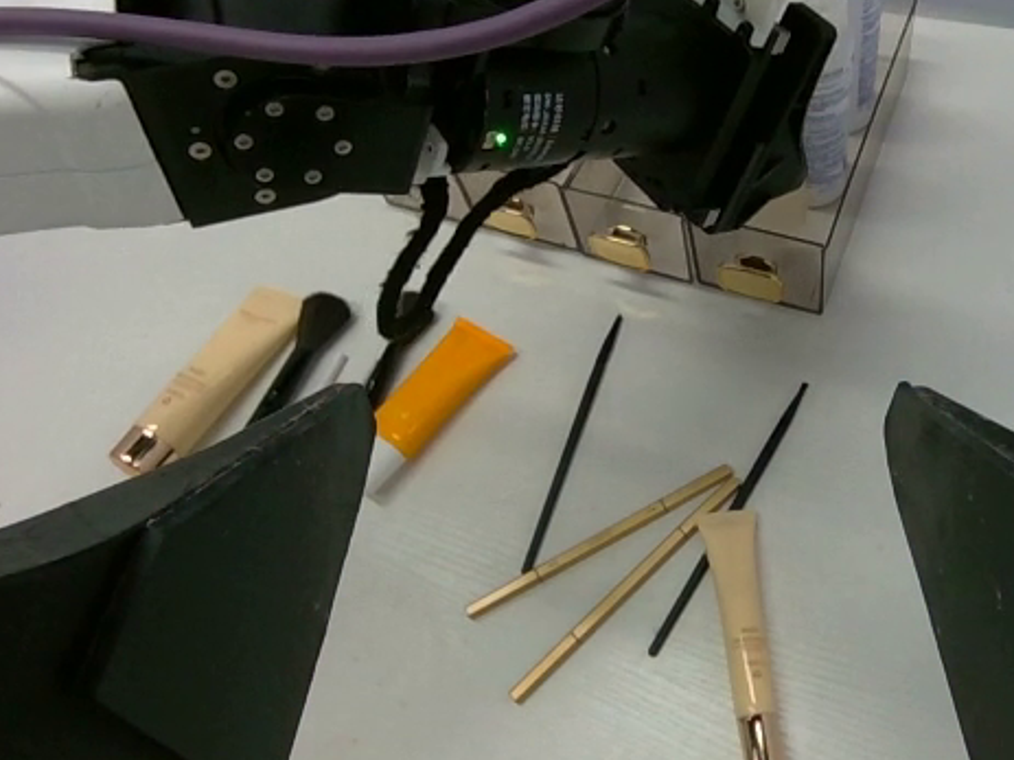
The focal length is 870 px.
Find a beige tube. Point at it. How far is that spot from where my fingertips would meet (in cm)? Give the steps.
Where the fingertips would meet: pixel (623, 400), depth ≈ 14.9 cm
Beige tube: pixel (233, 358), depth ≈ 53.4 cm
Forward = object depth - fingertip depth = 53.4 - 14.9 = 38.5 cm
Right of the fingertips ≈ -24.2 cm
Down from the fingertips ≈ 2.8 cm
Straight-line distance = √(forward² + right² + down²) = √(38.5² + (-24.2)² + 2.8²) = 45.6 cm
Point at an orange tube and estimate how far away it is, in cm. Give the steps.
Location: (467, 358)
Edge pixels: (386, 441), (489, 333)
Size in the image = √((489 - 386)² + (441 - 333)²) = 149 px
Real size ≈ 8.8 cm
Depth = focal length · real size / size in the image = 870 · 8.8 / 149 = 51.4 cm
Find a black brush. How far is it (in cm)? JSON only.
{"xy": [327, 314], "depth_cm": 54.9}
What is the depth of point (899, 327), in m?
0.489
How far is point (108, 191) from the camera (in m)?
0.234
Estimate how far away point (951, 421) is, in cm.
11.9
